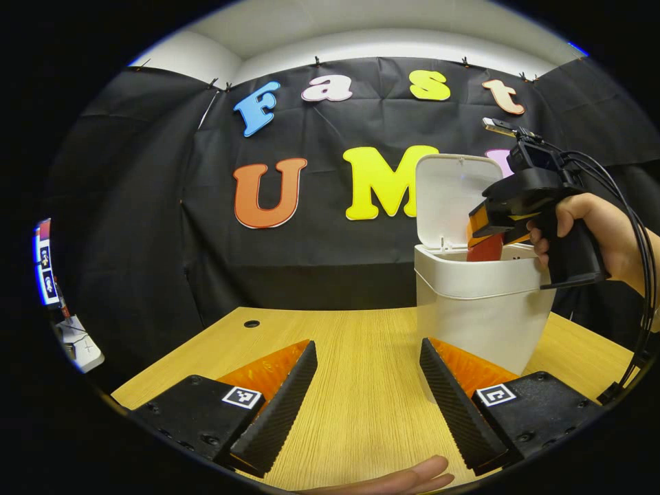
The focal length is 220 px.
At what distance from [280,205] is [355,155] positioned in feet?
1.060

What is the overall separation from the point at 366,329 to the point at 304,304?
267 millimetres

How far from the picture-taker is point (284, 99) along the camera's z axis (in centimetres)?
73.4

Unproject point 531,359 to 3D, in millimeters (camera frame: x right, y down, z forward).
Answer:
(406, 272, 251)

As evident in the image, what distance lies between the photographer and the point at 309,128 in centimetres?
72.4

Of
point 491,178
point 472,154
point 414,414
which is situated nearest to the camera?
point 414,414

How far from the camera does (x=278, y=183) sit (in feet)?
2.468

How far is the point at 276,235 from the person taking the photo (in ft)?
2.455

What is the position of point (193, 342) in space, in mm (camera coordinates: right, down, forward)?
(-396, 283, 472)

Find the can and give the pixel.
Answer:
[485, 247]

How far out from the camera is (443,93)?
63.8 cm

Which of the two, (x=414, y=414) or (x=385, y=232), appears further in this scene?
(x=385, y=232)

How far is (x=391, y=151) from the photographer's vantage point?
68.6cm

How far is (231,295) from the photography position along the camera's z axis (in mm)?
808

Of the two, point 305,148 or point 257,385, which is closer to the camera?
point 257,385

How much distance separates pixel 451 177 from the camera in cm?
33.1

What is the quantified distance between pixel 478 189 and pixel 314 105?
0.737 m

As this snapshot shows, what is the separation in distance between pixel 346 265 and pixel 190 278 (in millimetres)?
657
